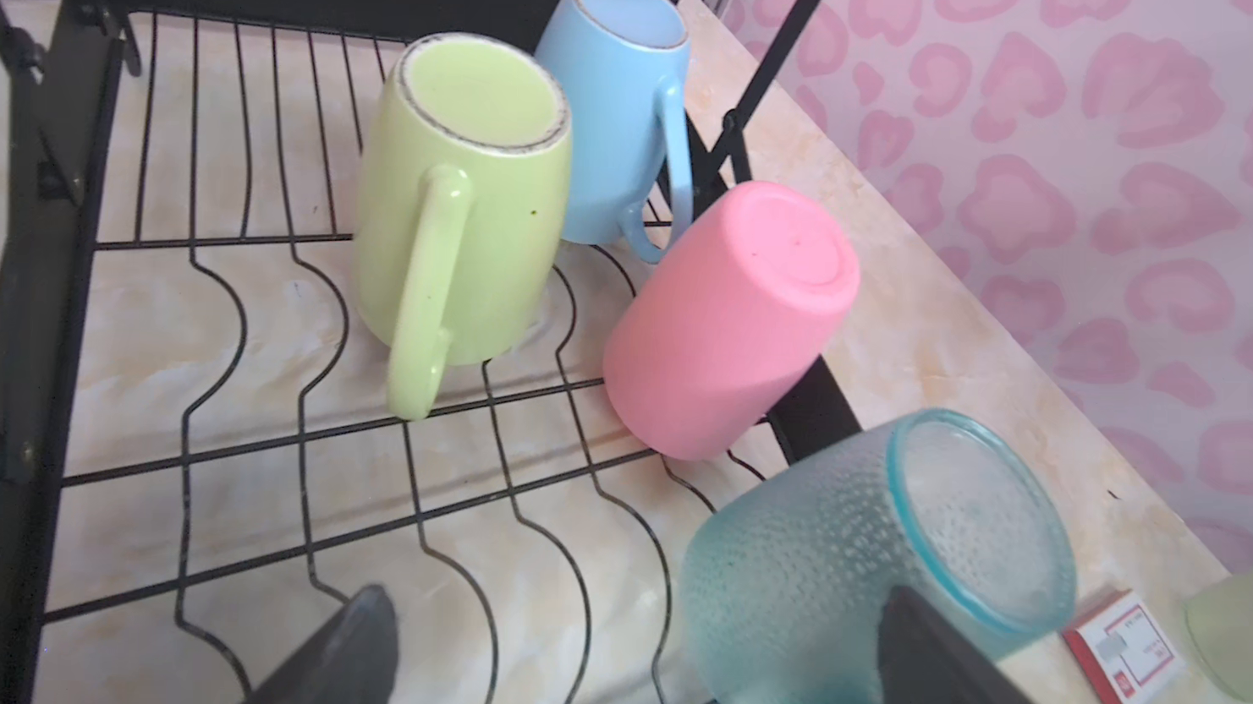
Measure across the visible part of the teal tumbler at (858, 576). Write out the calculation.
Physical size: about 13.2 cm
Edges: (687, 650), (1046, 495)
Size in pixels = sqrt((1046 - 687)^2 + (650 - 495)^2) = 391 px
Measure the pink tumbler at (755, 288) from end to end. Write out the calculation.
Physical size: about 12.2 cm
Edges: (634, 435), (822, 209)
Size in pixels = sqrt((822 - 634)^2 + (435 - 209)^2) = 294 px
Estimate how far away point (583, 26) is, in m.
0.243
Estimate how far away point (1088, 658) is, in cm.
30.5
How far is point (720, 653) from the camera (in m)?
0.202
